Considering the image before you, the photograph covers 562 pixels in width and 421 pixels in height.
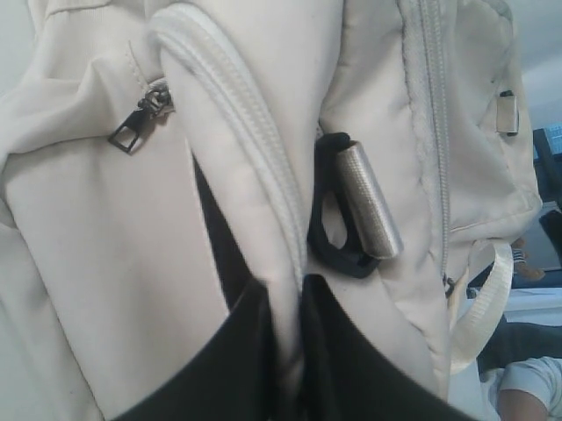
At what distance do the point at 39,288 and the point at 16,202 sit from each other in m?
0.04

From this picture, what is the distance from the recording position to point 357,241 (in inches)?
5.88

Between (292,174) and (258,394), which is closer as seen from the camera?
(258,394)

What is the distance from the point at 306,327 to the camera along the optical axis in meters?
0.09

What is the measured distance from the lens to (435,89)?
16.1cm

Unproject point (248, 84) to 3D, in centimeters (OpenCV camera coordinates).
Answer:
(-0.8, -2.7, 10.8)

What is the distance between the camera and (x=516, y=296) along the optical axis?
5.627ft

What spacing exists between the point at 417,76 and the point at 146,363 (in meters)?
0.16

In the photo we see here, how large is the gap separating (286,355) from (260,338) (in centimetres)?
2.0

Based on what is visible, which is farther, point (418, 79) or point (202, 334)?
point (202, 334)

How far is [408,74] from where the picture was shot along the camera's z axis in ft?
0.51

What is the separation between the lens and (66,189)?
18.8 cm

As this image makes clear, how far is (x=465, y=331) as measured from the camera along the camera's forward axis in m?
0.40

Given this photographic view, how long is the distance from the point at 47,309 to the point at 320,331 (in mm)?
138

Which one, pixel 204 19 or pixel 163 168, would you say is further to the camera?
pixel 163 168

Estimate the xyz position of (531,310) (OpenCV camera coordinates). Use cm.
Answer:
(94.0, 44.4, 163.0)

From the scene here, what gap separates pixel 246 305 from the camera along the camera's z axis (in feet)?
0.32
